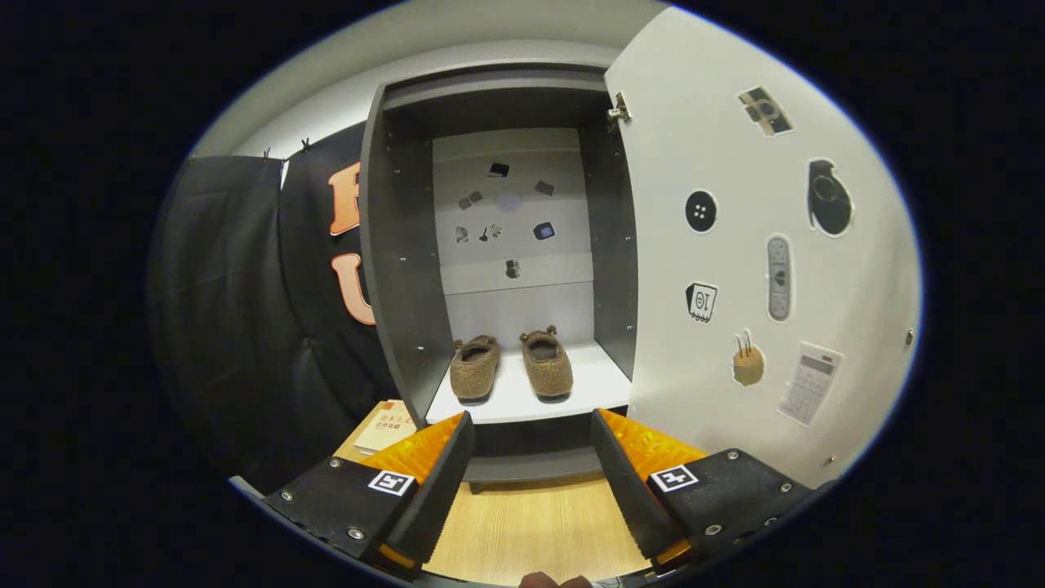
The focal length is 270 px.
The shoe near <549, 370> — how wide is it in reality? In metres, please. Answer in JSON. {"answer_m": 0.068}
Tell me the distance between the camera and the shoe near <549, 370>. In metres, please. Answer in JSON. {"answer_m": 0.391}
